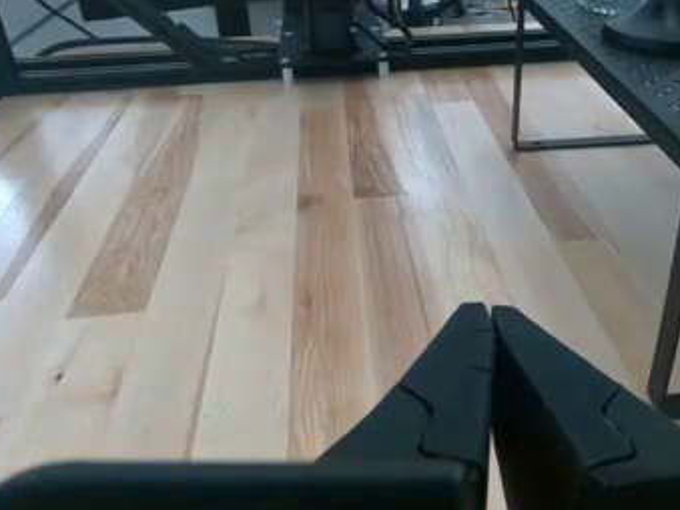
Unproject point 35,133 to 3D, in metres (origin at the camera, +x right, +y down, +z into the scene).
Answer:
(-0.281, -0.114, 0.646)

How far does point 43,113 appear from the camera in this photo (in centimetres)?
69.1

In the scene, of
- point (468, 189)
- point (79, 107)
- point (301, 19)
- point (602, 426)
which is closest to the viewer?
point (602, 426)

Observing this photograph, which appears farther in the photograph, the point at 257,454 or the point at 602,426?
the point at 257,454

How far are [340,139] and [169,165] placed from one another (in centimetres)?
14.6

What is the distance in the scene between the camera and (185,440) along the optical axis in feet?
1.04

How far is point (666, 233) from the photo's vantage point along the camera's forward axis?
0.42 meters

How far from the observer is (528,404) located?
0.244 feet

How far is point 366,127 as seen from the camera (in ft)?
2.00

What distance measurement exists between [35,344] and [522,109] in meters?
0.46

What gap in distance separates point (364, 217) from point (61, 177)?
26.1 cm

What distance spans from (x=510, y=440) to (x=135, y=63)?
0.75m

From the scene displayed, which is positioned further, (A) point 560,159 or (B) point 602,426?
(A) point 560,159

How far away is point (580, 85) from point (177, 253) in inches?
18.03

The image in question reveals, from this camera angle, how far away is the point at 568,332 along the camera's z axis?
35.4 centimetres

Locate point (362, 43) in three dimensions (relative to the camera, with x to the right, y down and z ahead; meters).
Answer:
(0.026, -0.241, 0.737)

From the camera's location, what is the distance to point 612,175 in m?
0.50

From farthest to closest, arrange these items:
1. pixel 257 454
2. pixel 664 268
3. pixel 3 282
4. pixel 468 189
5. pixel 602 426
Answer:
pixel 468 189
pixel 3 282
pixel 664 268
pixel 257 454
pixel 602 426

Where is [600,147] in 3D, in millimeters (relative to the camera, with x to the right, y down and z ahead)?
(226, -93, 540)

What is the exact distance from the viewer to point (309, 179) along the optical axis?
1.735 feet

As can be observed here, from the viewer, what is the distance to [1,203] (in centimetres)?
53.4

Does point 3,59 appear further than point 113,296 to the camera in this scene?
Yes

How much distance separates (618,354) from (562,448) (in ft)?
0.99
